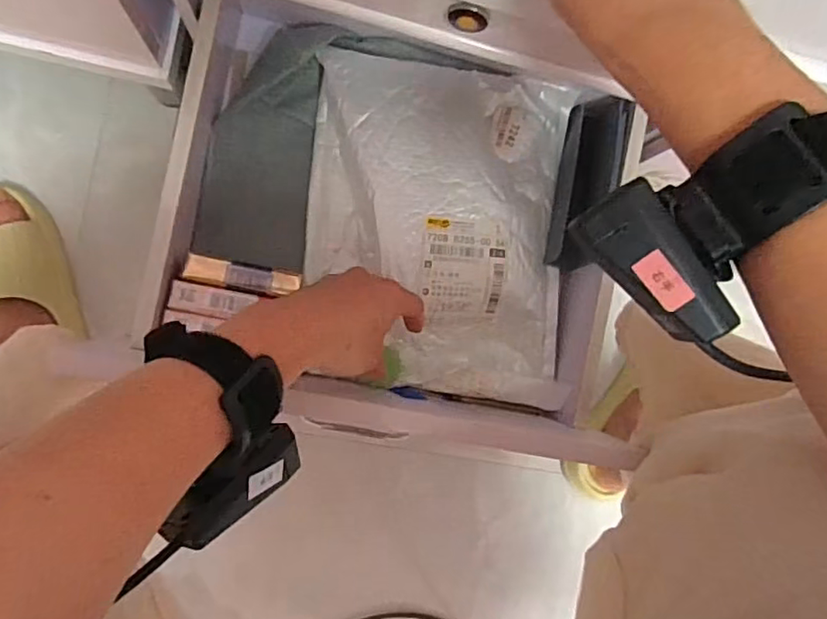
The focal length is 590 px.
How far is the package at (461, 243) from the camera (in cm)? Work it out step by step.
Opposite edges: (443, 67), (443, 394)
Real span ≈ 27.6 cm
Apparent span = 394 - 67 = 327 px
Distance = focal length * real span / apparent span = 590 * 27.6 / 327 = 49.8 cm
